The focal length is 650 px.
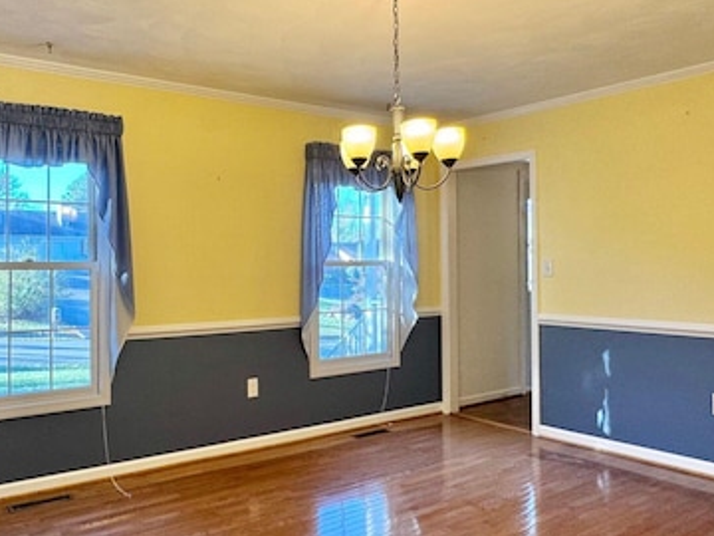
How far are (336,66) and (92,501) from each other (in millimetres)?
2875

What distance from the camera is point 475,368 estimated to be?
611 centimetres

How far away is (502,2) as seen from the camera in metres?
3.05

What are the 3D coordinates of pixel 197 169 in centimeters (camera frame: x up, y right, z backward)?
(66, -108, -422)

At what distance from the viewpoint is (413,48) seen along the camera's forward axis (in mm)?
3637

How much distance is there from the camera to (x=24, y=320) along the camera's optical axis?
3483 mm

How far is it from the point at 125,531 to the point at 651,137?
3.95 m

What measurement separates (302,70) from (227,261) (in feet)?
4.47

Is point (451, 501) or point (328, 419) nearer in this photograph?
point (451, 501)

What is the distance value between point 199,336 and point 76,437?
1.00 meters

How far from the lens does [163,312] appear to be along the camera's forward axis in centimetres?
407

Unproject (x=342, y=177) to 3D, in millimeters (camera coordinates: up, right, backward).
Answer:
(691, -134, -4981)

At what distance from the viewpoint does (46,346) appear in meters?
3.56

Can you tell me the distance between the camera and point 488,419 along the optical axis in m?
5.59

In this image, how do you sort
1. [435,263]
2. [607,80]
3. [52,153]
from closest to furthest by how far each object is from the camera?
[52,153], [607,80], [435,263]

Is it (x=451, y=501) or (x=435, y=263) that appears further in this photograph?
(x=435, y=263)

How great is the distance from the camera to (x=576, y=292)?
4.94 meters

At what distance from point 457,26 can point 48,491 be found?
3.37 m

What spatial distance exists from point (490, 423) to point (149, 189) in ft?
10.8

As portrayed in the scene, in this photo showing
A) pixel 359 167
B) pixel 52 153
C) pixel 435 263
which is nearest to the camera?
pixel 359 167

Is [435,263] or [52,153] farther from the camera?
[435,263]

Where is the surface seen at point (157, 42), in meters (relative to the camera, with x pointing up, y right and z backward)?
(1.20, -1.06, -3.31)

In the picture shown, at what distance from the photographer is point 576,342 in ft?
16.2
